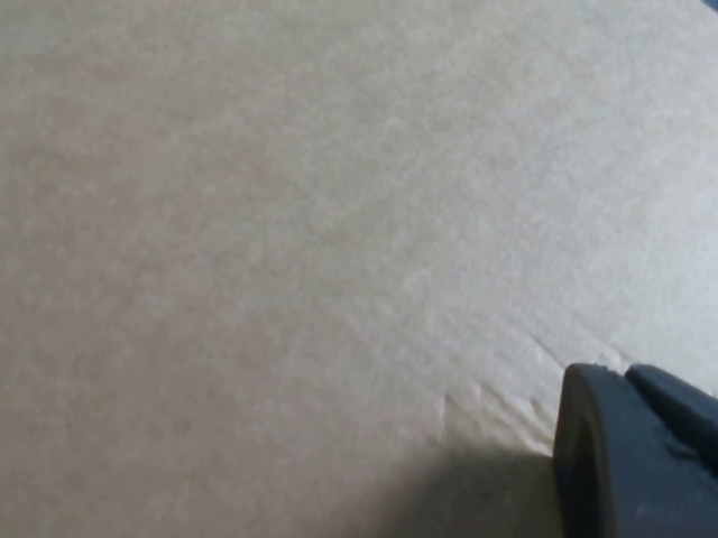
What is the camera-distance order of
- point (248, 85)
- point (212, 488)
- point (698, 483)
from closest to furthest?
point (698, 483), point (212, 488), point (248, 85)

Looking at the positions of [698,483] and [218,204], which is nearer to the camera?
[698,483]

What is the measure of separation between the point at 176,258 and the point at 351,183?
4.0cm

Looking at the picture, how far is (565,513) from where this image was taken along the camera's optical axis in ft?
0.365

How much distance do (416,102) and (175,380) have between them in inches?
3.41

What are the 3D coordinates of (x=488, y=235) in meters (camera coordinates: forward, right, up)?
(0.145, 0.027, 0.008)

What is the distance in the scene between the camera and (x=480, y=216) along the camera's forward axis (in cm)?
14.7

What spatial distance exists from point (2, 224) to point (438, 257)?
83 millimetres

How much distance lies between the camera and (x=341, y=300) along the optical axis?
0.131m

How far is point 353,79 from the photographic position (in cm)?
16.2

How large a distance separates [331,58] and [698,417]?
4.34 inches

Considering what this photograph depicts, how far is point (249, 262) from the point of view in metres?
0.132

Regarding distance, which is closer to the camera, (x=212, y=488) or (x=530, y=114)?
(x=212, y=488)

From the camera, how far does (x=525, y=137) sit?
162 millimetres

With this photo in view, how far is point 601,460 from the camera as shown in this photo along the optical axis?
86 mm

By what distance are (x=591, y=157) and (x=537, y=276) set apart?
39 mm

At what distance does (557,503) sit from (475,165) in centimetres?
7.4

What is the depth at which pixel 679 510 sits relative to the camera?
7.4cm

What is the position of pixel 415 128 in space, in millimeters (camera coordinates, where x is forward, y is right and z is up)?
(158, 12, 34)

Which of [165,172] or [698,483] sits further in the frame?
[165,172]

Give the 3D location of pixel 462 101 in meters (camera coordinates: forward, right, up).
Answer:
(0.165, 0.024, 0.042)

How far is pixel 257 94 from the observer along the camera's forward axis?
155 millimetres

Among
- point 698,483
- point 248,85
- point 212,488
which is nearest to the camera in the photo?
point 698,483
